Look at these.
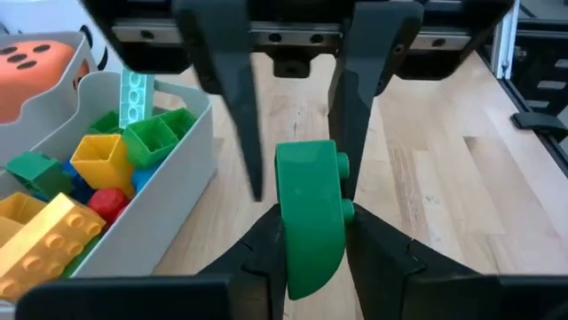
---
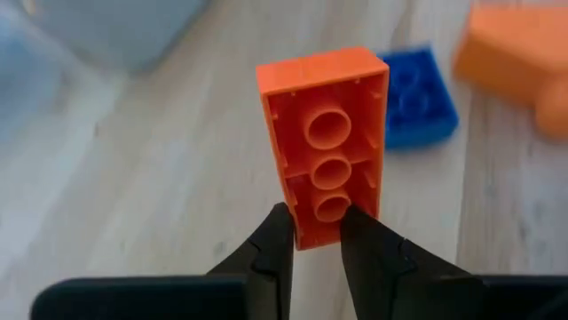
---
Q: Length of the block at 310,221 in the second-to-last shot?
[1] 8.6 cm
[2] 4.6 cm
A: [2] 4.6 cm
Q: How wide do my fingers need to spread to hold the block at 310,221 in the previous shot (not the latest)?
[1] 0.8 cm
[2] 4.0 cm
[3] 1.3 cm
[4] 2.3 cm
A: [4] 2.3 cm
